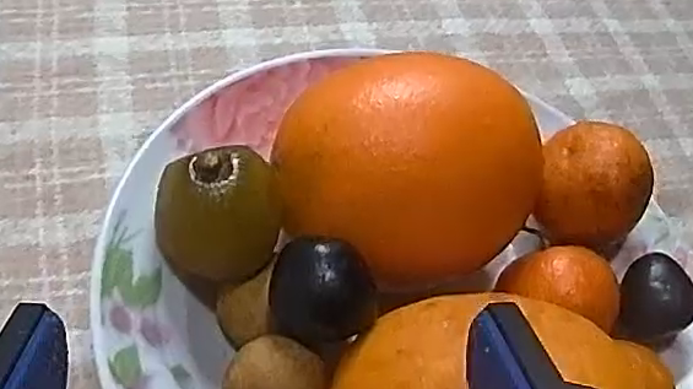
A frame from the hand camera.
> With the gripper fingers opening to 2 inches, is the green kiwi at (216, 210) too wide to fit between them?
nope
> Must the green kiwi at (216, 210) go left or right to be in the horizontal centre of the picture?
right
